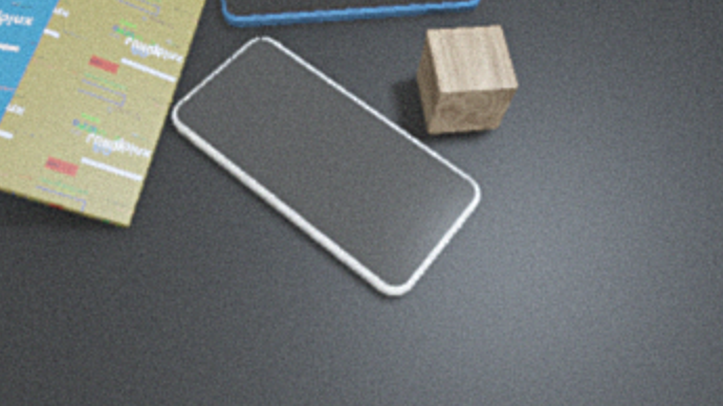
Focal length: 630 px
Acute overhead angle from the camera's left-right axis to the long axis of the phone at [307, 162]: 39°
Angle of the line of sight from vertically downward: 25°
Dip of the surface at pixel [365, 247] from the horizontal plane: 0°
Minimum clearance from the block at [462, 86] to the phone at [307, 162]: 0.5 inches
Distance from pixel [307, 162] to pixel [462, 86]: 3.4 inches
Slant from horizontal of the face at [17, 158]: 24°
